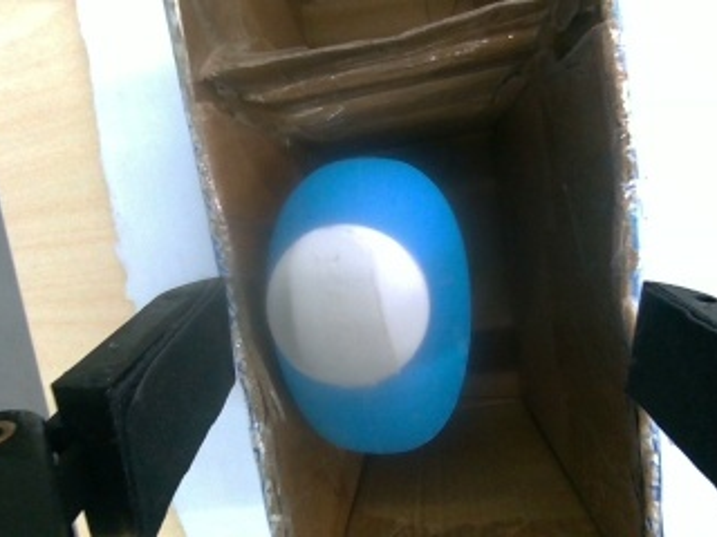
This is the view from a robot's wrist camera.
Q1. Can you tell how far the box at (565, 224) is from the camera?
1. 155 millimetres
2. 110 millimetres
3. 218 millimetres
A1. 1. 155 millimetres

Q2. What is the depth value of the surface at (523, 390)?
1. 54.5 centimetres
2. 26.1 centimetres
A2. 2. 26.1 centimetres

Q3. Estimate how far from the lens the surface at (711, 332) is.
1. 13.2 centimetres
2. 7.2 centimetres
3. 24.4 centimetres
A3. 2. 7.2 centimetres

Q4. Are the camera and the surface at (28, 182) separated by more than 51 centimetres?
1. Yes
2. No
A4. 2. No

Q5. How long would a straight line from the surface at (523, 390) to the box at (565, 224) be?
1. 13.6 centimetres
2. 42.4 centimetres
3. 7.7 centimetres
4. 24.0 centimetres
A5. 1. 13.6 centimetres

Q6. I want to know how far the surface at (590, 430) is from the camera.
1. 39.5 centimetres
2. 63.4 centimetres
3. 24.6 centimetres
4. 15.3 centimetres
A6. 4. 15.3 centimetres

